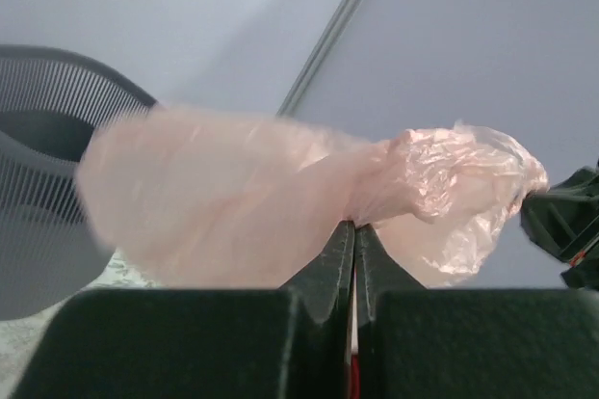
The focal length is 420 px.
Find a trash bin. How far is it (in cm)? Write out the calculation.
Position in the image: (36, 94)
Edge pixels: (53, 49), (53, 304)
Size in pixels = 304 - 49 = 255 px
True size: about 36.6 cm
Distance from the camera = focal length * true size / size in pixels = 420 * 36.6 / 255 = 60.3 cm
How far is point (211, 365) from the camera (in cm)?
3.0
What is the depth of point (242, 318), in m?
0.033
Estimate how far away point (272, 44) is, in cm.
94.8
